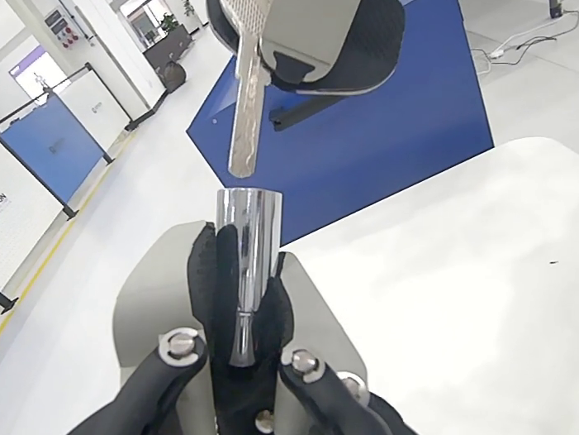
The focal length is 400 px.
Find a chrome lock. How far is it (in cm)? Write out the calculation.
Location: (250, 231)
Opposite edges: (241, 366), (250, 188)
Size in the image = sqrt((250 - 241)**2 + (366 - 188)**2) = 178 px
Actual size ~ 5.0 cm
Distance = focal length * actual size / size in the image = 400 * 5.0 / 178 = 11.2 cm
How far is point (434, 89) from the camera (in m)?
0.533
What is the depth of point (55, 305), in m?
2.752
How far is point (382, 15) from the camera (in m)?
0.115
